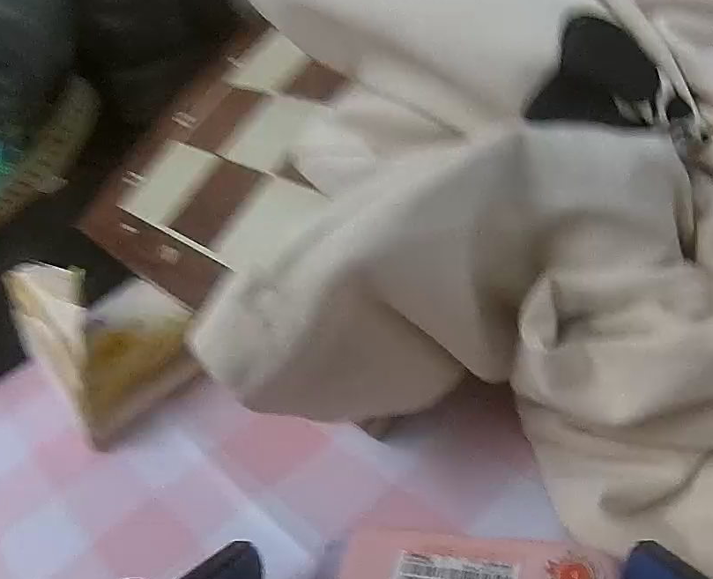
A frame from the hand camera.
Query: Depth ordering question: point (67, 285) in front of point (87, 143) relative to the camera?
Result: Yes
Query: Please tell me the depth of point (311, 95) as seen from the camera.
Result: 22.6 centimetres
Query: Measure point (96, 244) to point (67, 285), straight line.
Result: 6.2 centimetres
Query: Is point (147, 360) in front of point (540, 560), as seen from the camera?
Result: No
Query: How much distance separates the camera from point (96, 244)?
Result: 26.3 centimetres
Query: Could you check if point (76, 445) is closer to the camera than 10 centimetres?
Result: No
